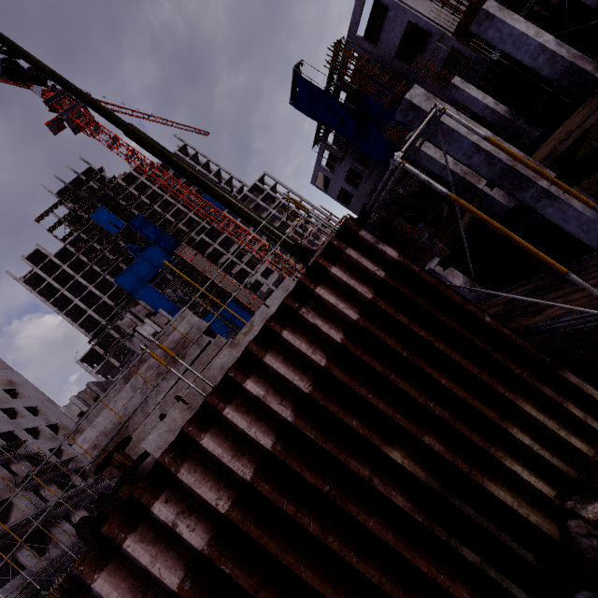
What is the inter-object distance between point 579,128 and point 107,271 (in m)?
79.9

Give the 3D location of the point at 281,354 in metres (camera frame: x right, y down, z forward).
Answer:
(-0.29, 0.94, 5.06)

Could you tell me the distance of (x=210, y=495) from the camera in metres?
4.22

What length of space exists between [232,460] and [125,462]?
3.34 meters

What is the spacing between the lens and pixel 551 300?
580 centimetres

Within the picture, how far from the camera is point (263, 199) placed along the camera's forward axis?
76.8 meters

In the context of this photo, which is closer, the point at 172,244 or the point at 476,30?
the point at 476,30

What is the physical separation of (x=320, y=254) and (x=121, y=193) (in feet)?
282

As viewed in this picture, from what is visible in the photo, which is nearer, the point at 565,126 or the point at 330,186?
the point at 565,126

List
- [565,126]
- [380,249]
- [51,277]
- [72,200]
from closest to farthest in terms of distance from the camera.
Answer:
[380,249]
[565,126]
[51,277]
[72,200]

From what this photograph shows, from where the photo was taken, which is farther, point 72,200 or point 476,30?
point 72,200

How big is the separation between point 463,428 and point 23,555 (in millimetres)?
34757

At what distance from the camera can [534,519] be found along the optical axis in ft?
15.3

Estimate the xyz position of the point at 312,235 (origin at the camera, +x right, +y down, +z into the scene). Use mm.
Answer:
(3407, -15860, 75188)

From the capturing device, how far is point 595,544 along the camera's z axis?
416 cm

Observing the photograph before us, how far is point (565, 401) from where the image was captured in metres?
5.32

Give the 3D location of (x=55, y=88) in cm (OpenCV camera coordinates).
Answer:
(-5187, -4490, 6372)

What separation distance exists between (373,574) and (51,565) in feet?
105

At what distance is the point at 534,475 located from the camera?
4.93 meters

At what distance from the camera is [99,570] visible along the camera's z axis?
3.86 meters

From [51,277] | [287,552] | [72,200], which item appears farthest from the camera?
[72,200]

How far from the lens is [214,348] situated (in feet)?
26.3

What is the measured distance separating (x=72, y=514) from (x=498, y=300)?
136 ft
